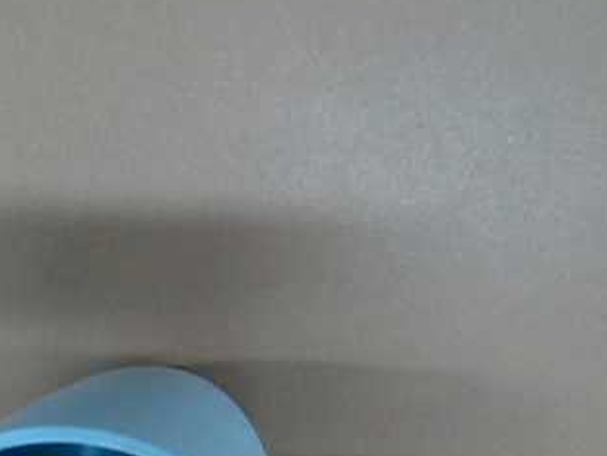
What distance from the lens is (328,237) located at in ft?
0.700

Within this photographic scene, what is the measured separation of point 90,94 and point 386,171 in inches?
3.32

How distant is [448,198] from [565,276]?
0.041 metres

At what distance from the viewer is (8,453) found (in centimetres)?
17.8

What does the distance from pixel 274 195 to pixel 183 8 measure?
56 millimetres

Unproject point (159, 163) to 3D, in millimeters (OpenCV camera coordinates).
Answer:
(-40, -17, 212)

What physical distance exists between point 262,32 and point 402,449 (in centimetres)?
12.4

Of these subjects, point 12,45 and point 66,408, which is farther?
point 12,45

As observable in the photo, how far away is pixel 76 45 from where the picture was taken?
8.32 inches

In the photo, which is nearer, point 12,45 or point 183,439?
point 183,439

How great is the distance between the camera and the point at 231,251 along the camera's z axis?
0.213 m

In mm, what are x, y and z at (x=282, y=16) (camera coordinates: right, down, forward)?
(-6, -57, 212)

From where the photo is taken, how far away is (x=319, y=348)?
8.42 inches

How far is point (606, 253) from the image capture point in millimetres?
214

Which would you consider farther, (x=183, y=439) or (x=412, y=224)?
(x=412, y=224)

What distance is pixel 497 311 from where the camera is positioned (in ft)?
0.703

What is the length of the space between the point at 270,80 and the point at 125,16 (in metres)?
0.043

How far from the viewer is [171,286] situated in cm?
21.3

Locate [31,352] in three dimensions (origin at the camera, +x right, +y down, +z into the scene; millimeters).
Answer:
(-78, 36, 213)

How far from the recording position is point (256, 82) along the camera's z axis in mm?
212

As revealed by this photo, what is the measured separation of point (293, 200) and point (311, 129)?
2.0cm
